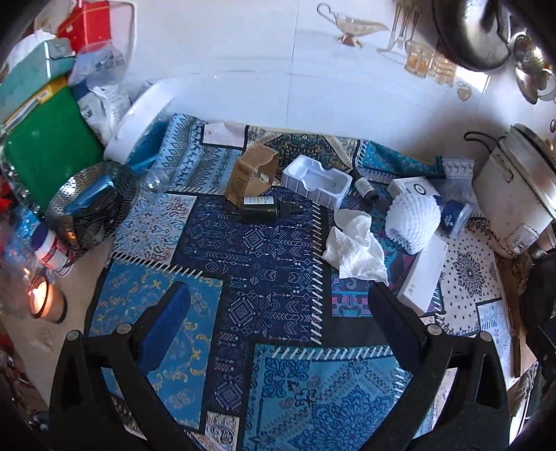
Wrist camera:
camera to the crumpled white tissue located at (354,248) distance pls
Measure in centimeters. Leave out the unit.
26.7
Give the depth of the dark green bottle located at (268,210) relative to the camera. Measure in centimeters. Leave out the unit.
30.2
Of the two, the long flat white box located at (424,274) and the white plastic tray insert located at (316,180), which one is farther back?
white plastic tray insert
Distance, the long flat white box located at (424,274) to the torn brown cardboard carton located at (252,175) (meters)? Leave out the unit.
0.302
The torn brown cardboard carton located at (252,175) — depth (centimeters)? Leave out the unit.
32.2
